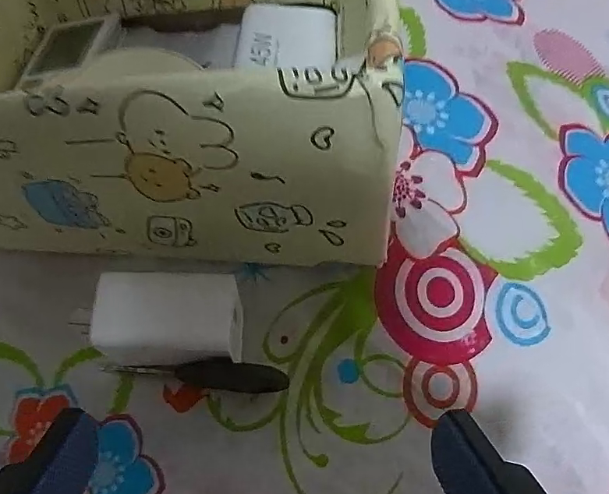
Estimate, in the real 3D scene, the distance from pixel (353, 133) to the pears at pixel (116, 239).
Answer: I don't see the pears anywhere in the frame.
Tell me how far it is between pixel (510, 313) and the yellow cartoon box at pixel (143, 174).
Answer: 14.7 cm
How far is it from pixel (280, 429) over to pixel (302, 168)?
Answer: 9.3 cm
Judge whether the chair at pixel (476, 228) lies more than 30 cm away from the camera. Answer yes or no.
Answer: There isn't a chair in this view.
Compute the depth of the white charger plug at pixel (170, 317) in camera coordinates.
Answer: 14.1 cm
